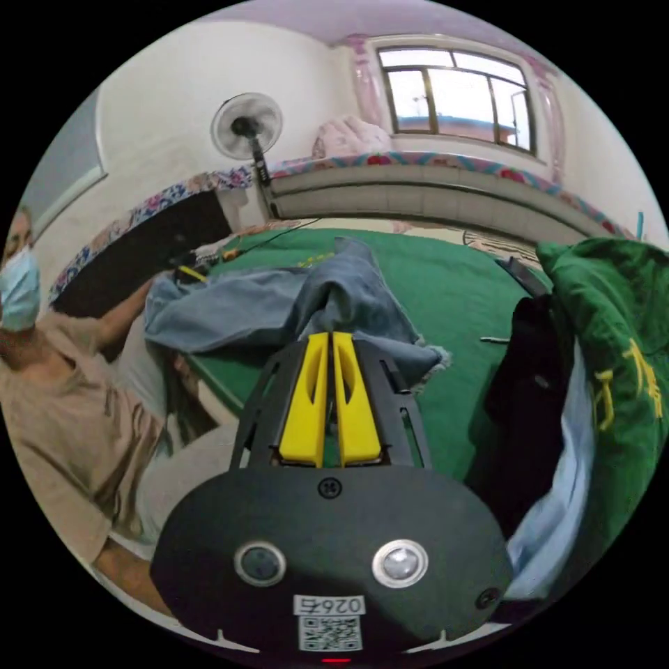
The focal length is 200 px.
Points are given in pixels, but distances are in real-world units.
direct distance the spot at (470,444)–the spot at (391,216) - 1.83 meters
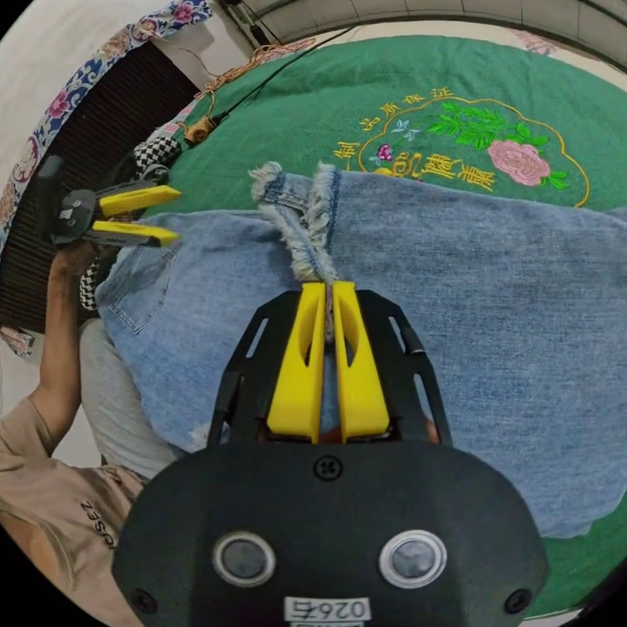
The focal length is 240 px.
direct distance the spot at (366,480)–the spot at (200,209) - 0.54 meters
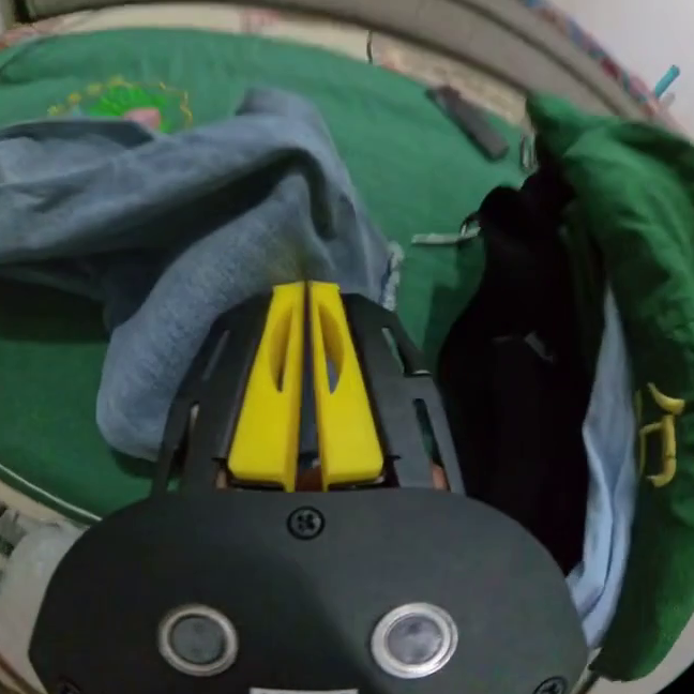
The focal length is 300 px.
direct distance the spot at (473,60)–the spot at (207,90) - 1.59 meters
